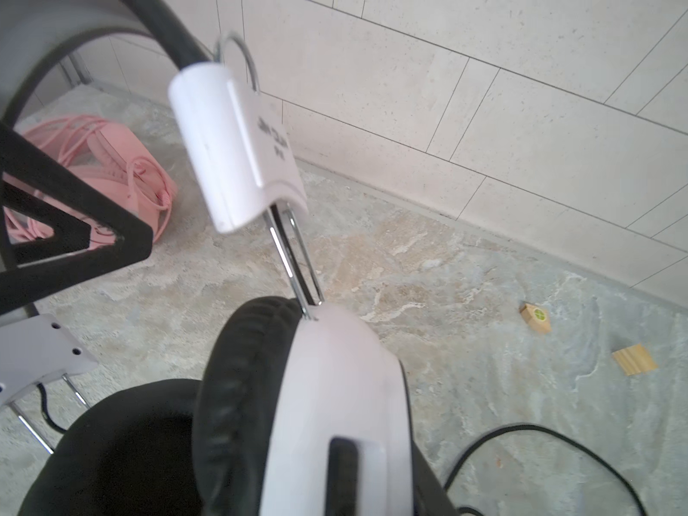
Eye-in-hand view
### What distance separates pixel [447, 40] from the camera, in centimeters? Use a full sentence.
The depth of pixel [447, 40] is 36.1 cm.

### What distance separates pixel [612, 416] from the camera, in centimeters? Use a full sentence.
The depth of pixel [612, 416] is 36.2 cm.

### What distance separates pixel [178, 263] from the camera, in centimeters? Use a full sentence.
The depth of pixel [178, 263] is 35.7 cm.

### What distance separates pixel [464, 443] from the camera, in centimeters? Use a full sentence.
The depth of pixel [464, 443] is 30.9 cm.

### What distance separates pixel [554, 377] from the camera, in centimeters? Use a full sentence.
The depth of pixel [554, 377] is 37.5 cm.

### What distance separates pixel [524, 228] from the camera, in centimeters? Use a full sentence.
The depth of pixel [524, 228] is 50.1 cm.

